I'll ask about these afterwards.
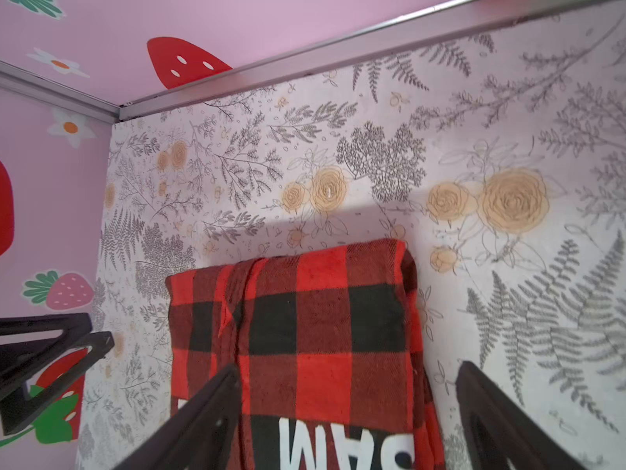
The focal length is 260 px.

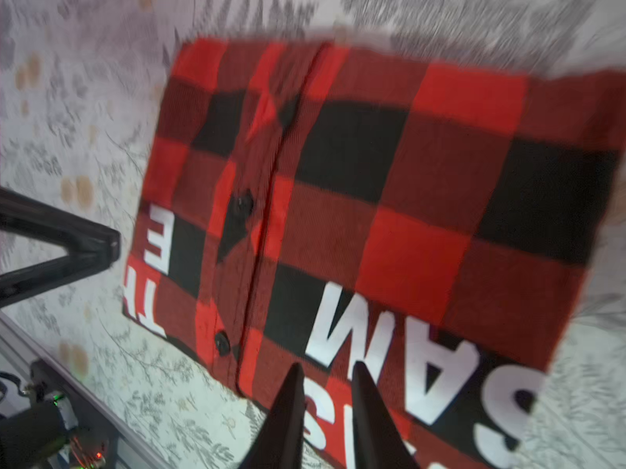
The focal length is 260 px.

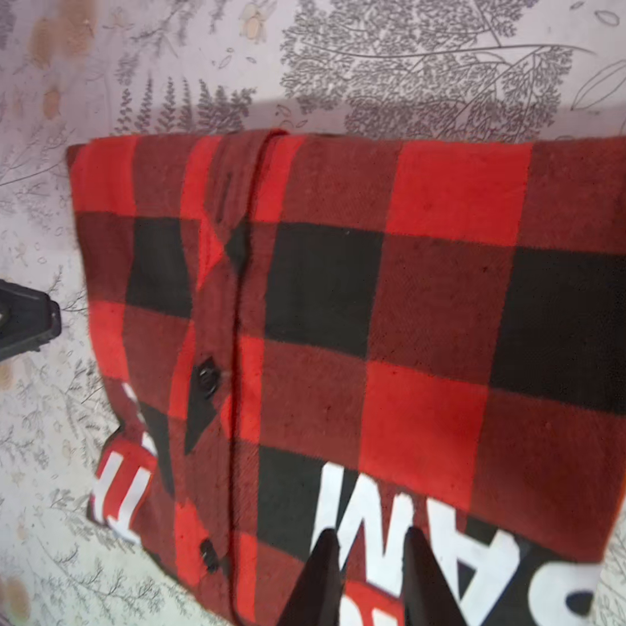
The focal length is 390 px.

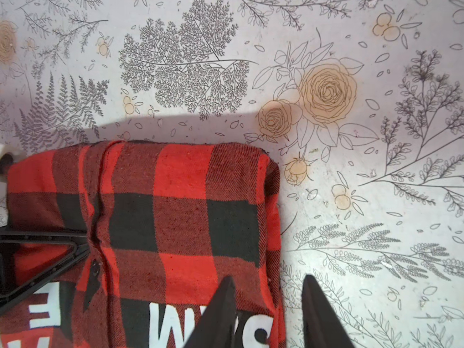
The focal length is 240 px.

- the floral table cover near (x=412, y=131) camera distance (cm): 15.3
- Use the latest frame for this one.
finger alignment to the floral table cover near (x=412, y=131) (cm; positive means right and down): (9.4, -3.0)
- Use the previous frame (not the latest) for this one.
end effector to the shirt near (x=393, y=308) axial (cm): 5.7
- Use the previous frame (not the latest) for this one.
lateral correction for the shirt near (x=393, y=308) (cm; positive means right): 0.9
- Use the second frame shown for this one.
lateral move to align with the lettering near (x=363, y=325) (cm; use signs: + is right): 2.0
